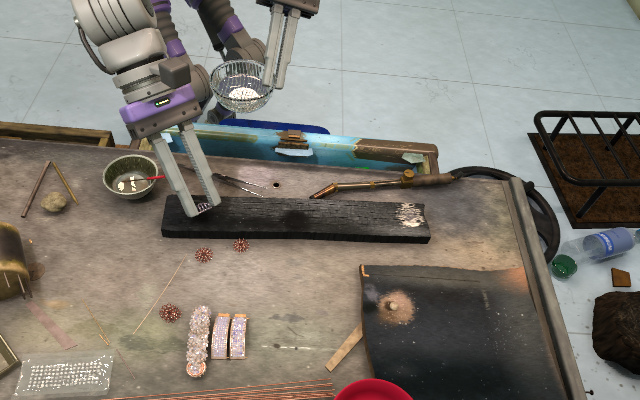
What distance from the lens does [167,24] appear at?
135.2 cm

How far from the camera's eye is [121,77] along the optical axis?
56.2 centimetres

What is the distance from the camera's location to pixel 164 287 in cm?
61.3

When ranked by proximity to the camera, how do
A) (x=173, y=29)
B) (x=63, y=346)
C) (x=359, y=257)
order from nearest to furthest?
1. (x=63, y=346)
2. (x=359, y=257)
3. (x=173, y=29)

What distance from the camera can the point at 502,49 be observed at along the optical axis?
2.365 metres

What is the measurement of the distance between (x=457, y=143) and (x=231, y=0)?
125.3 centimetres

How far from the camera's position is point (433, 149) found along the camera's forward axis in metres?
0.857

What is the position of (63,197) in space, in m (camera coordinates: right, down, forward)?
(-0.329, -0.003, 0.659)

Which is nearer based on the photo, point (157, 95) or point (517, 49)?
point (157, 95)

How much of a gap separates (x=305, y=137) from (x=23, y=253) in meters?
0.438

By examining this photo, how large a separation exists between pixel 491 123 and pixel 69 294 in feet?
5.844

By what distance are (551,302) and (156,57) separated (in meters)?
0.556

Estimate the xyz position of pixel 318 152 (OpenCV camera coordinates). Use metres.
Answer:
(-0.002, -0.079, 0.850)

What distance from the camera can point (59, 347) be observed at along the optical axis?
1.824 feet

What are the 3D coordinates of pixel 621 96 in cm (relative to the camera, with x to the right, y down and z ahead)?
(131.2, -45.1, 223.5)

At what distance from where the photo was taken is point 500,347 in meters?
0.594

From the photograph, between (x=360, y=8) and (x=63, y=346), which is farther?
(x=360, y=8)

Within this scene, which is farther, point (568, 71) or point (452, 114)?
point (568, 71)

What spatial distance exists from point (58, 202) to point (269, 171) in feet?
0.914

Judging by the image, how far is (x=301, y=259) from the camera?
0.658 meters

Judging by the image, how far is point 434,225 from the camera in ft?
2.344

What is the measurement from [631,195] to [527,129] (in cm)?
43.9

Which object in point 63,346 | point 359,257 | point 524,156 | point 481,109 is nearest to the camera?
point 63,346
